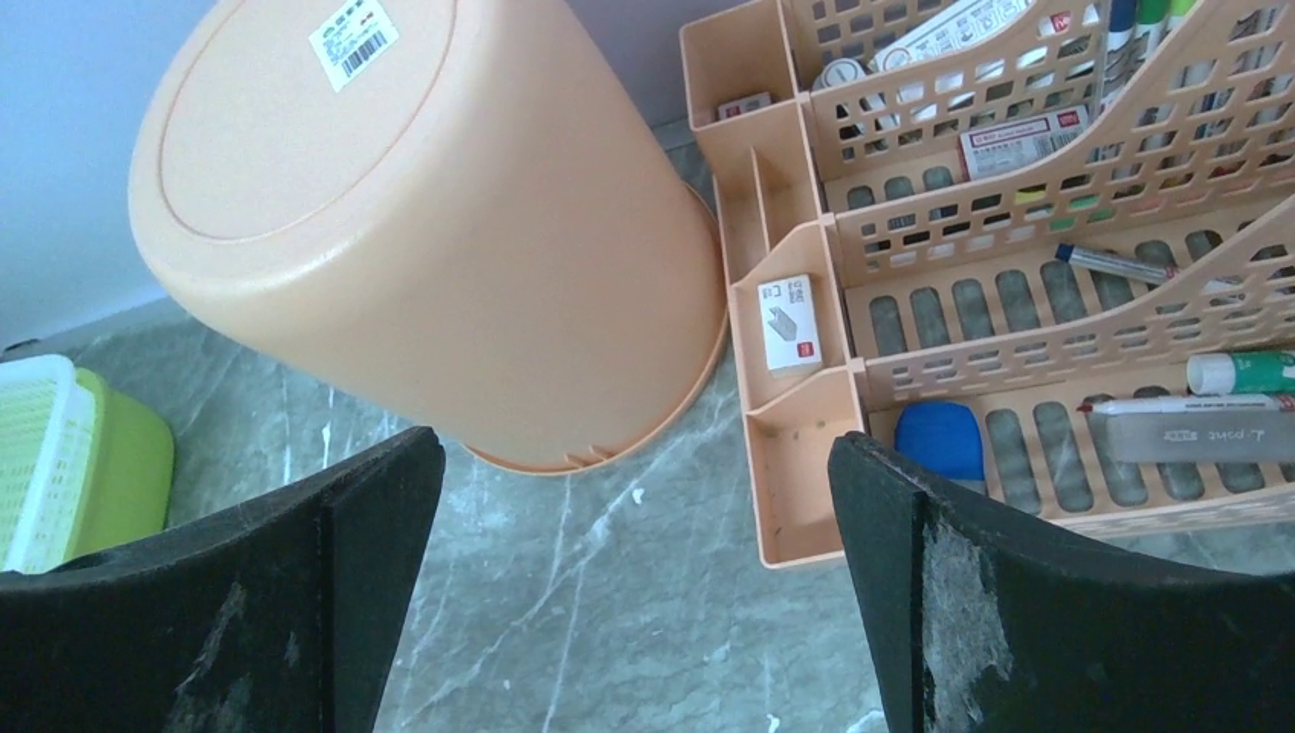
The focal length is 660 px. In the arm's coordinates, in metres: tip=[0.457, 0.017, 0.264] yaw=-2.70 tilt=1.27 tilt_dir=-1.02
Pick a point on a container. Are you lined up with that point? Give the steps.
Container: at (420, 217)
Spot straight below the gripper: (802, 556)
Gap right in the image ≈ -0.086 m
Gap up in the image ≈ 0.092 m
Image right, in the arm's axes = (cos(yaw), sin(yaw)) = (cos(-2.70), sin(-2.70)) = (-0.904, -0.427)
Image up, in the arm's axes = (-sin(yaw), cos(yaw)) = (0.427, -0.904)
Move = gap right × image right + gap up × image up = -0.086 × (-0.904, -0.427) + 0.092 × (0.427, -0.904) = (0.117, -0.046) m
Goal = tip + move = (0.457, 0.017) + (0.117, -0.046) = (0.574, -0.029) m
Distance to move = √(0.117² + (-0.046)²) = 0.126 m
Lined up (within 0.02 m)? 0.126 ≥ 0.02, so no
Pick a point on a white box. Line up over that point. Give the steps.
White box: at (793, 350)
Spot straight below the gripper: (802, 556)
Gap right in the image ≈ 0.008 m
Gap up in the image ≈ 0.107 m
Image right, in the arm's axes = (cos(yaw), sin(yaw)) = (cos(-2.70), sin(-2.70)) = (-0.904, -0.427)
Image up, in the arm's axes = (-sin(yaw), cos(yaw)) = (0.427, -0.904)
Move = gap right × image right + gap up × image up = 0.008 × (-0.904, -0.427) + 0.107 × (0.427, -0.904) = (0.038, -0.100) m
Goal = tip + move = (0.457, 0.017) + (0.038, -0.100) = (0.495, -0.083) m
Distance to move = √(0.038² + (-0.100)²) = 0.107 m
Lined up before moving (within 0.02 m)? 0.107 ≥ 0.02, so no
